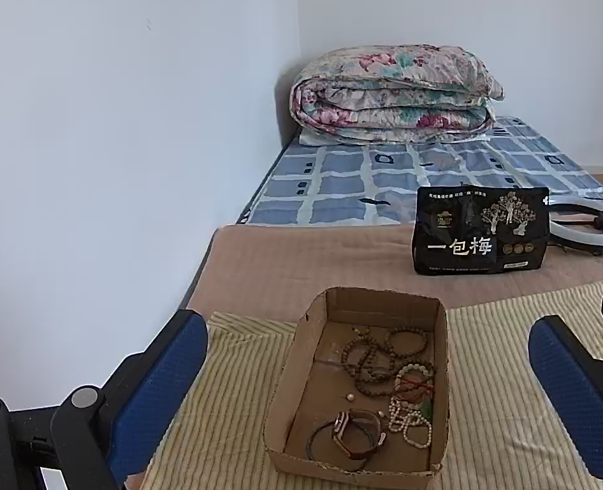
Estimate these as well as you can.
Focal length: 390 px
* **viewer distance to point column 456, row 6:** 139.5 cm
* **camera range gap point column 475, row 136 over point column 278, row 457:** 93.3 cm
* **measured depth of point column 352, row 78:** 118.8 cm
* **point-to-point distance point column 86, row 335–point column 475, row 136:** 132.4 cm
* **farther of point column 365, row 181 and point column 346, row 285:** point column 365, row 181
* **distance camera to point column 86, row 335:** 40.3 cm
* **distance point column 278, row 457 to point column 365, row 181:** 81.7 cm
